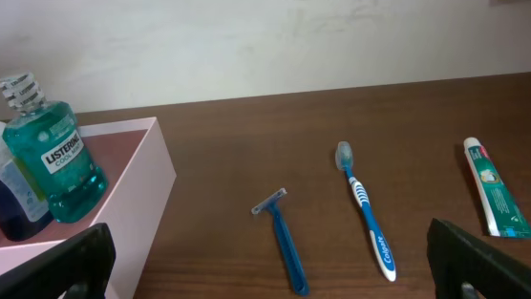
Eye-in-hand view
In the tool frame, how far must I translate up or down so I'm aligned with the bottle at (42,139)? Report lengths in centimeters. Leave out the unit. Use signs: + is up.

-7.7

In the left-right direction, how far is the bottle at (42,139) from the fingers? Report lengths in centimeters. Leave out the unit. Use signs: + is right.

-23.3

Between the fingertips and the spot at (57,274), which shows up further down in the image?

the spot at (57,274)

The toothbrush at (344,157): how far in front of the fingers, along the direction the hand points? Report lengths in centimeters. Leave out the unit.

26.3

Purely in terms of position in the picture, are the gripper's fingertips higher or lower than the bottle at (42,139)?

lower

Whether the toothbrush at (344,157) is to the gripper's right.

yes

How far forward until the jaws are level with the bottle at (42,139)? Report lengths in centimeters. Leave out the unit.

21.5

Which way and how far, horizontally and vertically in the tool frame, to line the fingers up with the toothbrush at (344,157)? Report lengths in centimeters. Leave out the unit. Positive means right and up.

10.1, -12.4

